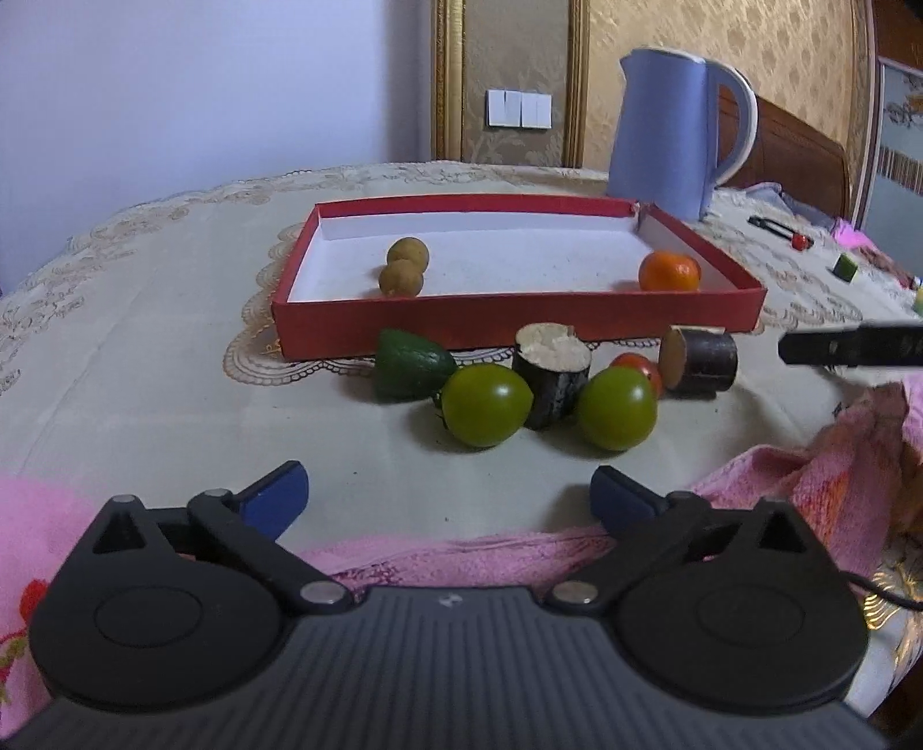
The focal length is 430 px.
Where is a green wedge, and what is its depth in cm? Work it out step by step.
Location: (410, 364)
Edges: (409, 401), (421, 337)
Apparent size = sqrt((421 - 409)^2 + (401 - 337)^2) = 65 px
True size ≈ 2.8 cm
Depth = focal length * true size / apparent size = 430 * 2.8 / 65 = 18.5 cm
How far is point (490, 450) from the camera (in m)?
0.166
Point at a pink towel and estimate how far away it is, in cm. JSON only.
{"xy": [808, 462], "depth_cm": 13.5}
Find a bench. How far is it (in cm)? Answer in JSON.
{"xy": [145, 358], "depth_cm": 21.3}
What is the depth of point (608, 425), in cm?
15.3
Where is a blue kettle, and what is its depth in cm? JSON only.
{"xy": [670, 127], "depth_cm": 42.1}
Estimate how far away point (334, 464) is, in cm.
15.8
